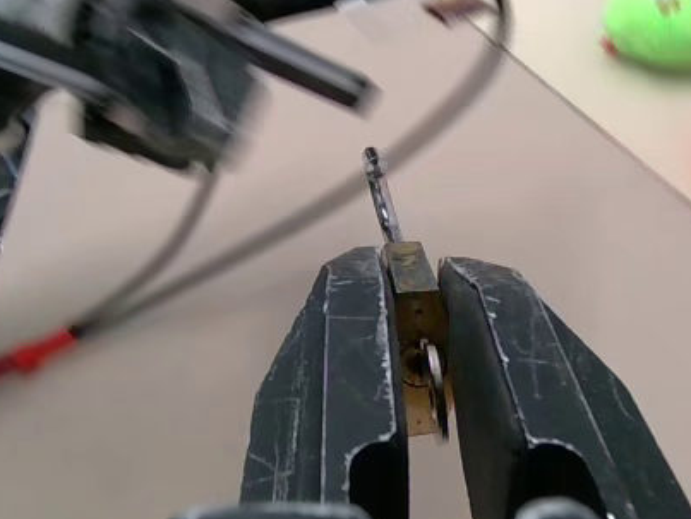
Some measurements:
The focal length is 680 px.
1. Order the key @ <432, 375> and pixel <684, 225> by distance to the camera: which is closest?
the key @ <432, 375>
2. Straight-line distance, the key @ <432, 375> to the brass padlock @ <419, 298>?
1.0 cm
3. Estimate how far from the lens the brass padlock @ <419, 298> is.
9.2 cm
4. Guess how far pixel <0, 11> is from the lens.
24.4 cm
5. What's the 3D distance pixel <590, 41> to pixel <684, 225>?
22.2 cm
